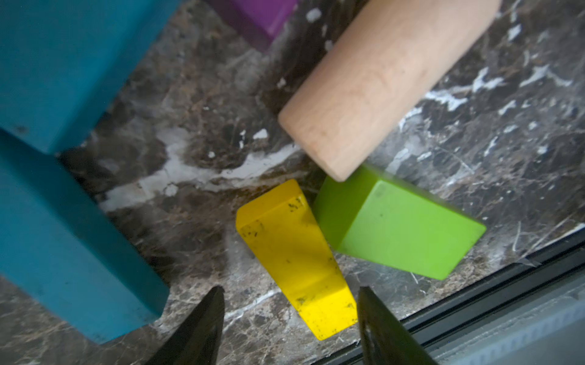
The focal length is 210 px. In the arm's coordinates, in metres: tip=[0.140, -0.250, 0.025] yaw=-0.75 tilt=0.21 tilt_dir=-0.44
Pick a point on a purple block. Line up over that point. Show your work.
Purple block: at (256, 15)
Spot straight below the gripper: (288, 290)
Gap right in the image ≈ -0.010 m
Gap up in the image ≈ 0.097 m
Image right, in the arm's axes = (cos(yaw), sin(yaw)) = (cos(-0.75), sin(-0.75)) = (0.732, -0.682)
Image up, in the arm's axes = (-sin(yaw), cos(yaw)) = (0.682, 0.732)
Move = gap right × image right + gap up × image up = -0.010 × (0.732, -0.682) + 0.097 × (0.682, 0.732) = (0.059, 0.078) m
Goal = tip + move = (0.140, -0.250) + (0.059, 0.078) = (0.199, -0.172) m
Length of the move = √(0.059² + 0.078²) = 0.098 m
Lined up before moving (within 0.02 m)? 0.098 ≥ 0.02, so no
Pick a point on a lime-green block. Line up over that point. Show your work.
Lime-green block: at (395, 233)
Spot straight below the gripper: (288, 290)
Gap right in the image ≈ 0.037 m
Gap up in the image ≈ 0.038 m
Image right, in the arm's axes = (cos(yaw), sin(yaw)) = (cos(-0.75), sin(-0.75)) = (0.732, -0.682)
Image up, in the arm's axes = (-sin(yaw), cos(yaw)) = (0.682, 0.732)
Move = gap right × image right + gap up × image up = 0.037 × (0.732, -0.682) + 0.038 × (0.682, 0.732) = (0.053, 0.003) m
Goal = tip + move = (0.140, -0.250) + (0.053, 0.003) = (0.193, -0.247) m
Length of the move = √(0.053² + 0.003²) = 0.053 m
Lined up before moving (within 0.02 m)? 0.053 ≥ 0.02, so no
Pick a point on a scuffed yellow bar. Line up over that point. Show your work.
Scuffed yellow bar: at (294, 253)
Spot straight below the gripper: (288, 290)
Gap right in the image ≈ 0.003 m
Gap up in the image ≈ 0.022 m
Image right, in the arm's axes = (cos(yaw), sin(yaw)) = (cos(-0.75), sin(-0.75)) = (0.732, -0.682)
Image up, in the arm's axes = (-sin(yaw), cos(yaw)) = (0.682, 0.732)
Move = gap right × image right + gap up × image up = 0.003 × (0.732, -0.682) + 0.022 × (0.682, 0.732) = (0.017, 0.014) m
Goal = tip + move = (0.140, -0.250) + (0.017, 0.014) = (0.157, -0.236) m
Length of the move = √(0.017² + 0.014²) = 0.022 m
Lined up before moving (within 0.02 m)? 0.022 ≥ 0.02, so no
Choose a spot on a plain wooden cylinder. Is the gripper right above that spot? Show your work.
Plain wooden cylinder: at (374, 85)
Spot straight below the gripper: (288, 290)
Gap right in the image ≈ 0.020 m
Gap up in the image ≈ 0.084 m
Image right, in the arm's axes = (cos(yaw), sin(yaw)) = (cos(-0.75), sin(-0.75)) = (0.732, -0.682)
Image up, in the arm's axes = (-sin(yaw), cos(yaw)) = (0.682, 0.732)
Move = gap right × image right + gap up × image up = 0.020 × (0.732, -0.682) + 0.084 × (0.682, 0.732) = (0.072, 0.048) m
Goal = tip + move = (0.140, -0.250) + (0.072, 0.048) = (0.212, -0.202) m
Length of the move = √(0.072² + 0.048²) = 0.087 m
Lined up (within 0.02 m)? 0.087 ≥ 0.02, so no
